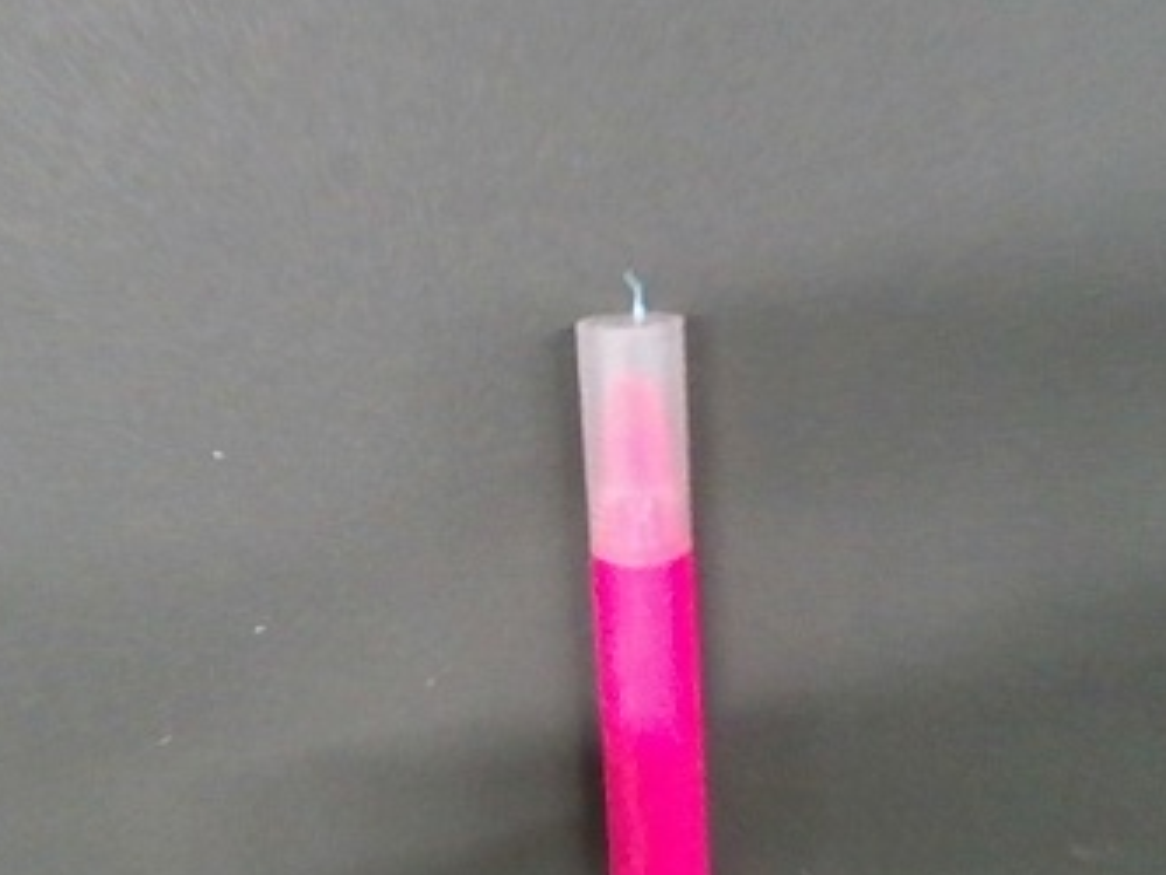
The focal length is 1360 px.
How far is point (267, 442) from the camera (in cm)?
21.2
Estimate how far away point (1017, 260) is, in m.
0.205
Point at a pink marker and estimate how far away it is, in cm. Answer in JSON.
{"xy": [625, 355], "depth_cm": 20.1}
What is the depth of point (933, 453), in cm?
21.2
